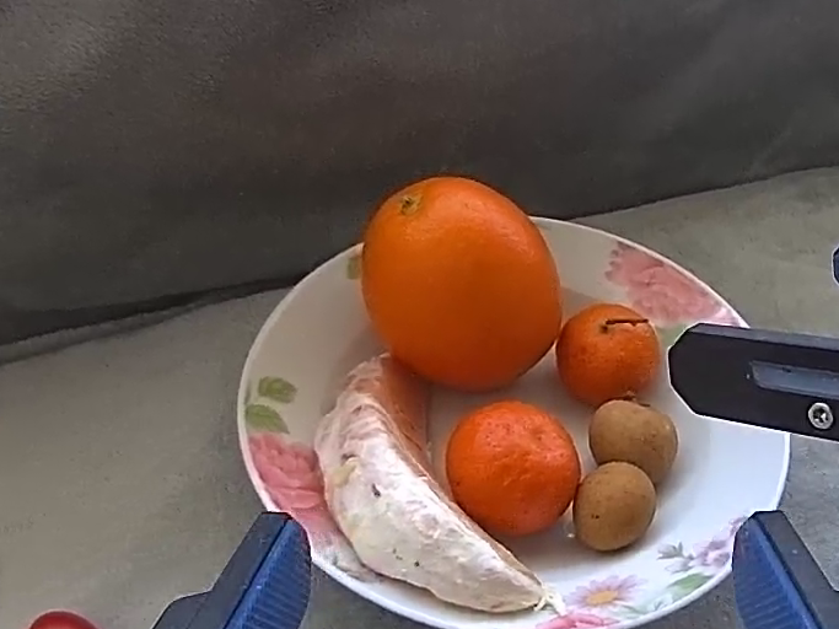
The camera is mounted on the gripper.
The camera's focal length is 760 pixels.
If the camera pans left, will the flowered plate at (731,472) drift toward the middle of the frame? No
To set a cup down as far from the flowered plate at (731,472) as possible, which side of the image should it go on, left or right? Left
